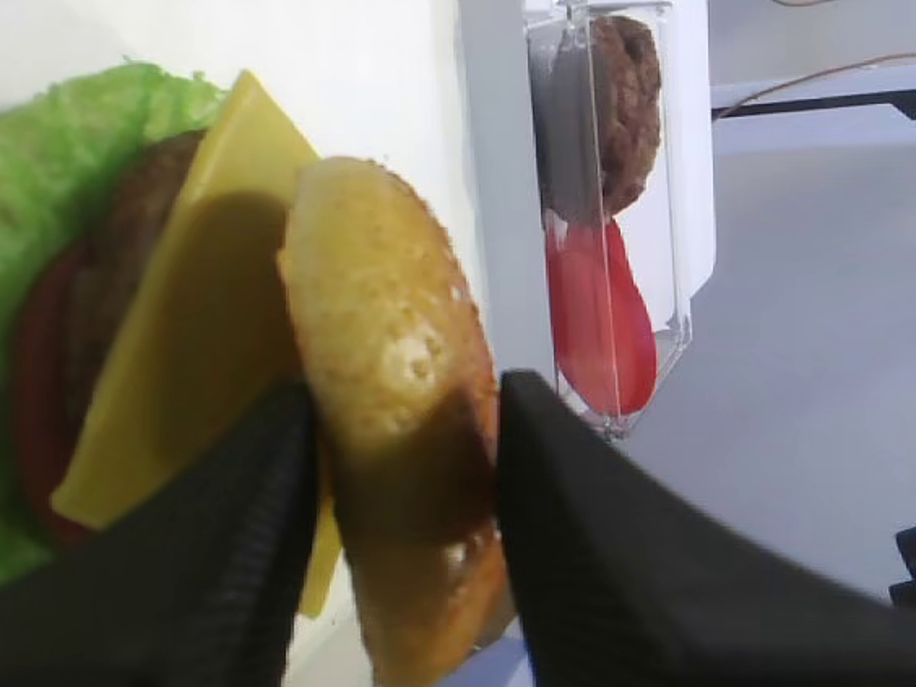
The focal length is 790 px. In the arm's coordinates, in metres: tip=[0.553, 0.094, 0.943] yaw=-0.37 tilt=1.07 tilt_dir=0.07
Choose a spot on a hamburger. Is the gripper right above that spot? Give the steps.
Hamburger: pixel (91, 304)
Where the gripper would land: (405, 459)
Error right in the picture ≈ -0.022 m
Error up in the picture ≈ 0.024 m
Picture right, in the arm's axes = (cos(yaw), sin(yaw)) = (cos(-0.37), sin(-0.37)) = (0.932, -0.362)
Picture up, in the arm's axes = (-sin(yaw), cos(yaw)) = (0.362, 0.932)
Move = error right × picture right + error up × picture up = -0.022 × (0.932, -0.362) + 0.024 × (0.362, 0.932) = (-0.012, 0.030) m
Target = tip + move = (0.553, 0.094) + (-0.012, 0.030) = (0.541, 0.124) m
Length of the move = √((-0.012)² + 0.030²) = 0.032 m
Lined up (within 0.02 m)? 0.032 ≥ 0.02, so no
